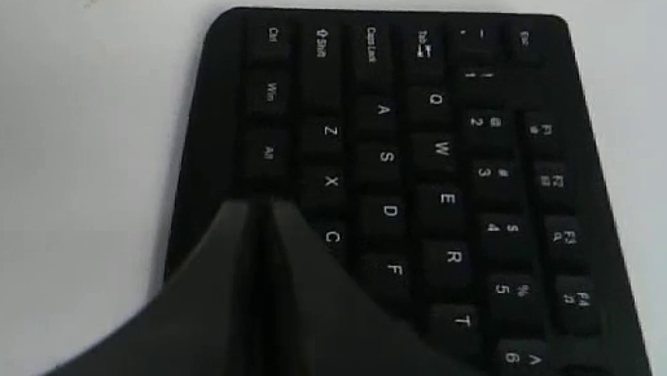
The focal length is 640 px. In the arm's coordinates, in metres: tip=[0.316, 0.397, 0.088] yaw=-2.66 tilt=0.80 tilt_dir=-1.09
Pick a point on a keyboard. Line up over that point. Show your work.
Keyboard: pixel (426, 136)
Spot straight below the gripper: (248, 334)
Error right in the image ≈ 0.060 m
Error up in the image ≈ 0.063 m
Image right, in the arm's axes = (cos(yaw), sin(yaw)) = (cos(-2.66), sin(-2.66)) = (-0.886, -0.463)
Image up, in the arm's axes = (-sin(yaw), cos(yaw)) = (0.463, -0.886)
Move = error right × image right + error up × image up = 0.060 × (-0.886, -0.463) + 0.063 × (0.463, -0.886) = (-0.024, -0.084) m
New position = tip + move = (0.316, 0.397) + (-0.024, -0.084) = (0.292, 0.313) m
Length of the move = √((-0.024)² + (-0.084)²) = 0.087 m
Lined up to begin with (within 0.02 m)? 0.087 ≥ 0.02, so no
